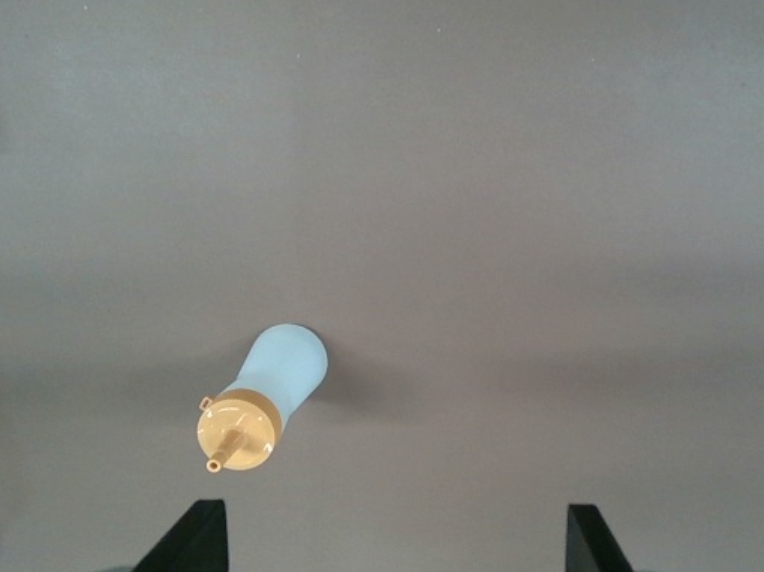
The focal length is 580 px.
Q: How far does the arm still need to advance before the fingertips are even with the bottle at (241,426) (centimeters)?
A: 21.9 cm
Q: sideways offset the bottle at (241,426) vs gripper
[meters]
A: left 0.119 m
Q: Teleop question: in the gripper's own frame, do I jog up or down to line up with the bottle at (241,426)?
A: down
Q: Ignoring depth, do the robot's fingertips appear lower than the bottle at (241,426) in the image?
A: yes
